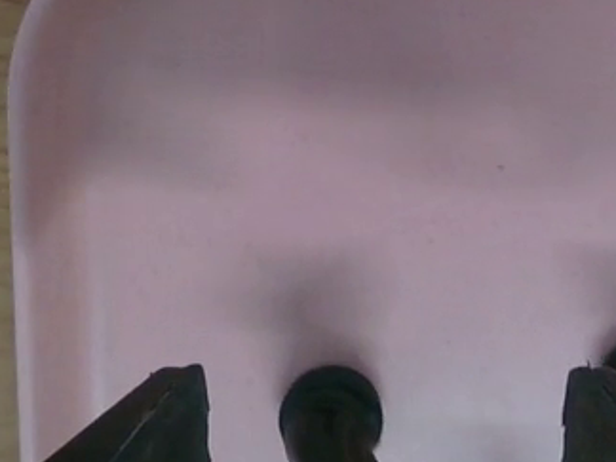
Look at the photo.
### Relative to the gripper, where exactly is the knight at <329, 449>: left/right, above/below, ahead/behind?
left 9 millimeters, then down 18 millimeters, then forward 11 millimeters

